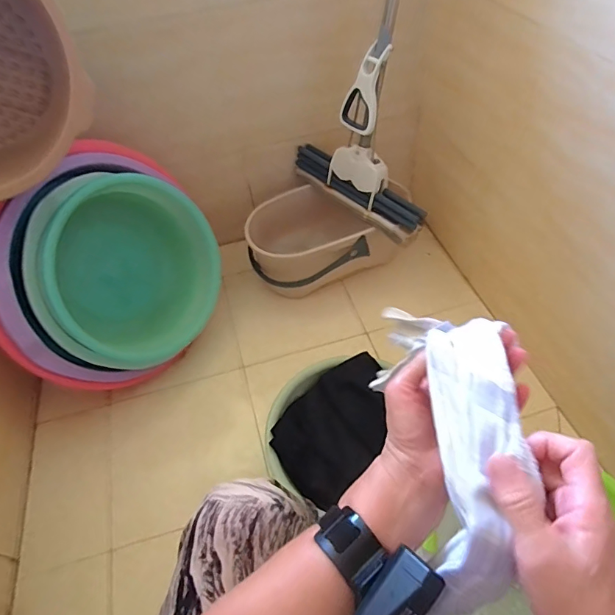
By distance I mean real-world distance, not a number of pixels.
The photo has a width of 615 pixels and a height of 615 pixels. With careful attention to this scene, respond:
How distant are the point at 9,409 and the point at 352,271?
31.35 inches

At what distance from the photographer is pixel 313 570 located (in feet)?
1.036

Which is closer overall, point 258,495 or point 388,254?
point 258,495

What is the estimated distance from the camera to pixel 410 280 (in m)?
1.132

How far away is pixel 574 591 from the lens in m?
0.242

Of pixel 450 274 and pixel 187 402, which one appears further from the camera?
pixel 450 274

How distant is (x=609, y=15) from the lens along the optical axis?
0.563m

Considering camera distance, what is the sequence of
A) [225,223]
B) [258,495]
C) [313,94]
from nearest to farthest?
[258,495] < [313,94] < [225,223]

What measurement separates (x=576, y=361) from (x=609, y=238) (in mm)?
233

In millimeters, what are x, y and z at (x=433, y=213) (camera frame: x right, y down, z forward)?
(344, -255, 1199)

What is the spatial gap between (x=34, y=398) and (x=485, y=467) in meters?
0.938

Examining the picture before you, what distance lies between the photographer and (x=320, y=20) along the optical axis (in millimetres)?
961

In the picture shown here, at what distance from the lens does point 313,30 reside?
971mm

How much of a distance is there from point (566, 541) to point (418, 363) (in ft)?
0.495

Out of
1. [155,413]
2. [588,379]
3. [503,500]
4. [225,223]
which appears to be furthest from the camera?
[225,223]

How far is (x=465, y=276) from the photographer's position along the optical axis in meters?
1.099

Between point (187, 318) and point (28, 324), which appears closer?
point (28, 324)

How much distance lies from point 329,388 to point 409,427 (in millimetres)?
471

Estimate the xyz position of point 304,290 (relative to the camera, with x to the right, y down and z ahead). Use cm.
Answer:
(-0.8, -4.2, 110.5)

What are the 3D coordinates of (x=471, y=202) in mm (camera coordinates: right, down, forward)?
(382, -245, 1027)

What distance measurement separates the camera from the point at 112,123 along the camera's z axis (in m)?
0.894

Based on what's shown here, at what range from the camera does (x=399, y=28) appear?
3.452 feet

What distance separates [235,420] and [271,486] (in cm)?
49.7
